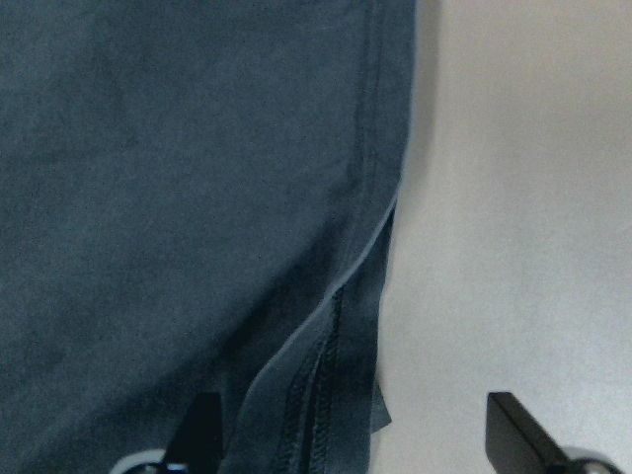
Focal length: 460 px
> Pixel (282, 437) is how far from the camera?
Approx. 15.9 centimeters.
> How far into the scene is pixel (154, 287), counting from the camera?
Approx. 16.5 centimeters.
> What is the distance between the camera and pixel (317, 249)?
Approx. 17.5 centimeters.
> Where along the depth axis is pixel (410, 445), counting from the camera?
Approx. 16.8 centimeters.
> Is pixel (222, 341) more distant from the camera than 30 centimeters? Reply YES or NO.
NO.
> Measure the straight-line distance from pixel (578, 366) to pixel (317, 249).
Approx. 11.2 centimeters.
